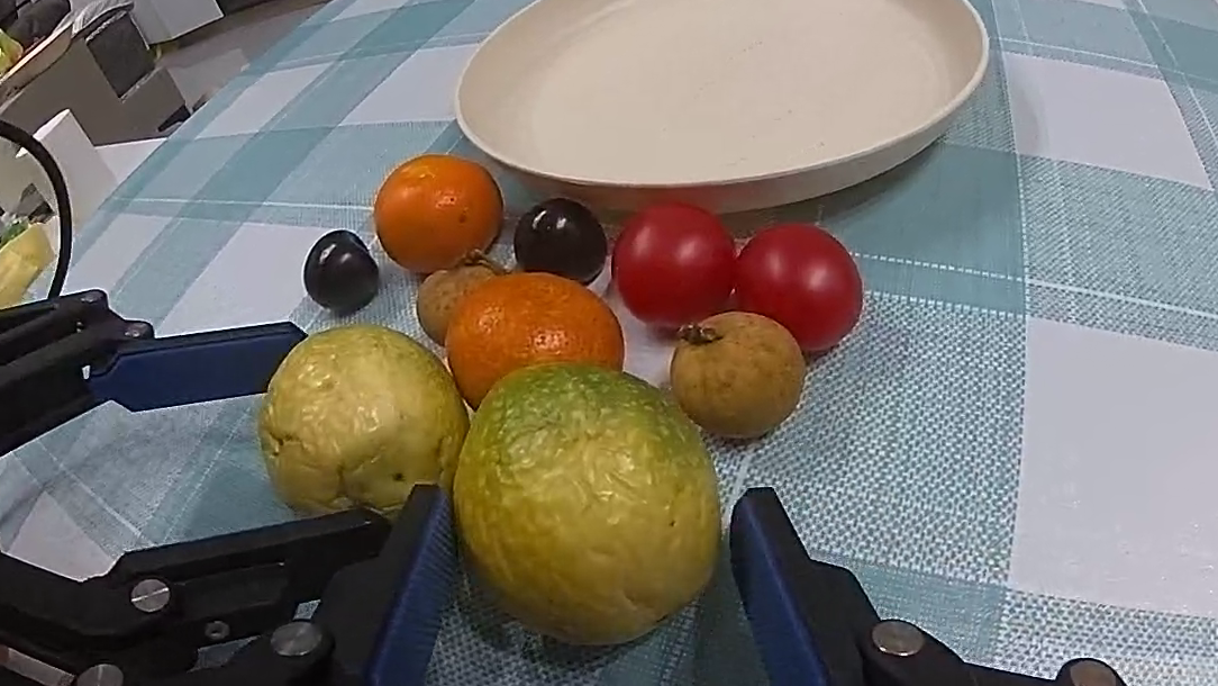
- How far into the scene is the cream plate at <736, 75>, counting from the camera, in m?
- 0.247m
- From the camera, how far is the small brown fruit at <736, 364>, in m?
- 0.135m
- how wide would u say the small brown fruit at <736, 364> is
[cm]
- 2.8cm
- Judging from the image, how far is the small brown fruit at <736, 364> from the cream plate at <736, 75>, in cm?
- 15.7cm
